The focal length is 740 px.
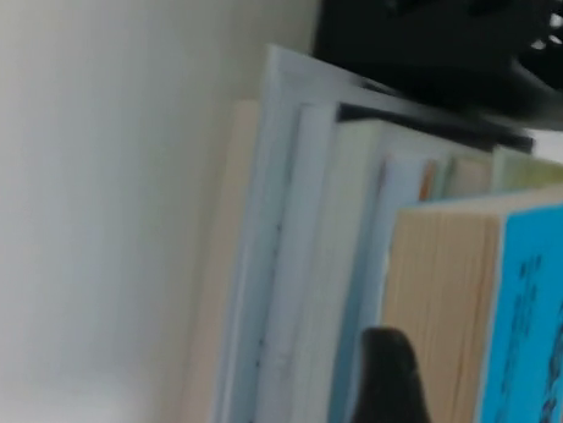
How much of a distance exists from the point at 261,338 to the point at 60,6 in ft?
0.434

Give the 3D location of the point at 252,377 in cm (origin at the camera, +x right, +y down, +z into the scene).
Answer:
(-1.1, 6.0, 26.8)

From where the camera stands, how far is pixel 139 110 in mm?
264

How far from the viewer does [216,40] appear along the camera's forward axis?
29.3 cm

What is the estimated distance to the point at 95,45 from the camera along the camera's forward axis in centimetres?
24.4

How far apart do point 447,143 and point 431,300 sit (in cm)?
10.7

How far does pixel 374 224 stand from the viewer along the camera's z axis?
10.05 inches

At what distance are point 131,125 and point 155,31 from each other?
0.036m

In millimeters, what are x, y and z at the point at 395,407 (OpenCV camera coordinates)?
(13, 23, 86)

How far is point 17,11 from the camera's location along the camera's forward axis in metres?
0.219

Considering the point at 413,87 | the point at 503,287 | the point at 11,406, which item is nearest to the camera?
the point at 503,287

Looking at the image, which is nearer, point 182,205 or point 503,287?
point 503,287

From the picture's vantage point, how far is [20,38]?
221 mm

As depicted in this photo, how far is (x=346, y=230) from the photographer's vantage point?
0.831ft

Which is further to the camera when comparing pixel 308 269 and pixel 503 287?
pixel 308 269

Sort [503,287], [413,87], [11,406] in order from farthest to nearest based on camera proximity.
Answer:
[413,87] → [11,406] → [503,287]

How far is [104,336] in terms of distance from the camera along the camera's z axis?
0.264 meters

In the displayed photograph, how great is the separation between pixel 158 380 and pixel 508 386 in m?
0.148

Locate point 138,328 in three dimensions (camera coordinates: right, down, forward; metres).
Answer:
(-0.054, 0.044, 0.278)

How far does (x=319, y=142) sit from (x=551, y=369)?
0.344 feet

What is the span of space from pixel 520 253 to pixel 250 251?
0.107 metres

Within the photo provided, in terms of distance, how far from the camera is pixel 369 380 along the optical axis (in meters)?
0.093

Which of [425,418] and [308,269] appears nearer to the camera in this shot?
[425,418]
